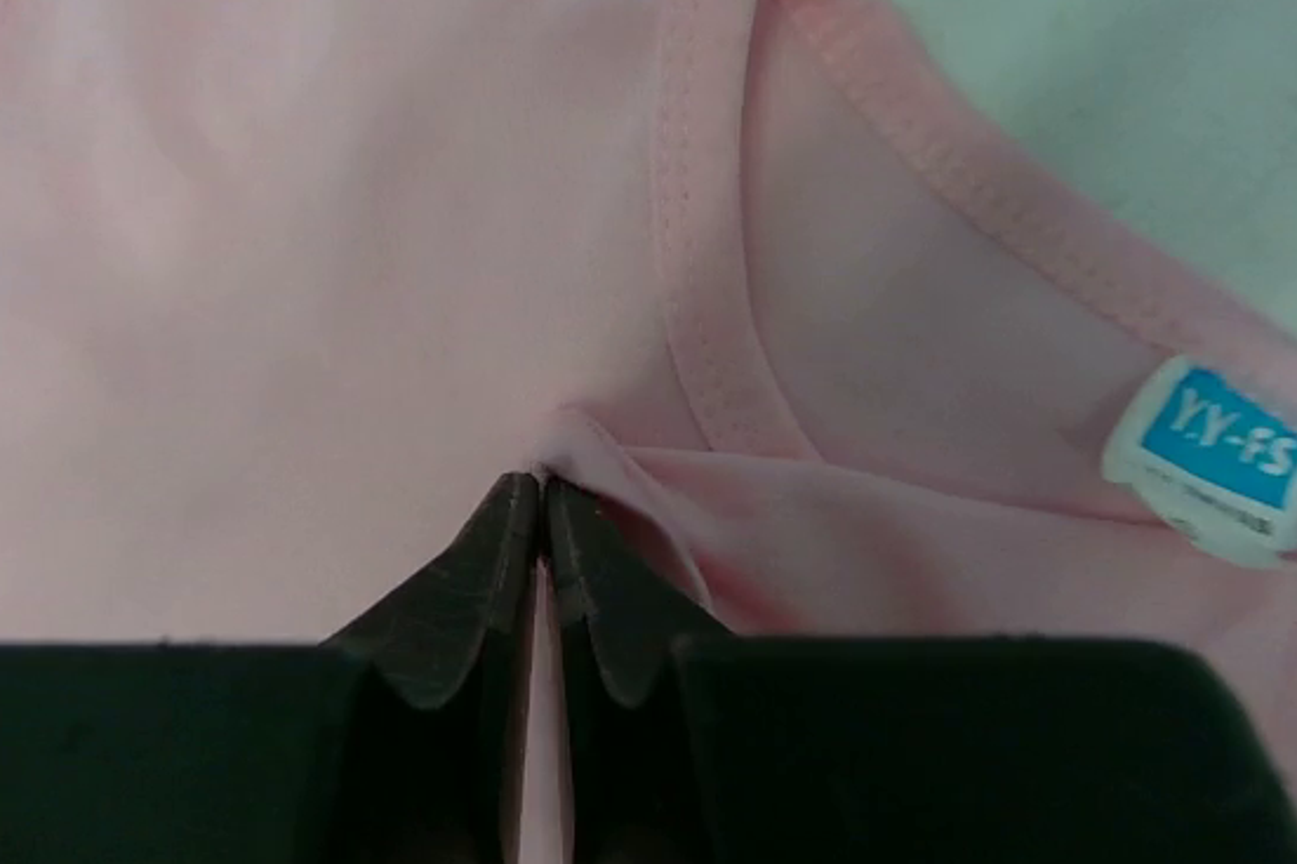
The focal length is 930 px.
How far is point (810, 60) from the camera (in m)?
0.147
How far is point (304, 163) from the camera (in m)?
0.169
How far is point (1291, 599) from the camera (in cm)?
13.3
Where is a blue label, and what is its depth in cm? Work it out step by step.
Location: (1206, 453)
Edge pixels: (1177, 530), (1263, 404)
Apparent span = √((1263 − 1177)² + (530 − 404)²) = 153 px
Physical span ≈ 2.2 cm
Depth = focal length × physical span ÷ apparent span = 930 × 2.2 ÷ 153 = 13.4 cm
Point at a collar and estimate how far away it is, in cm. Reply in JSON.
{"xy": [702, 161], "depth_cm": 15.1}
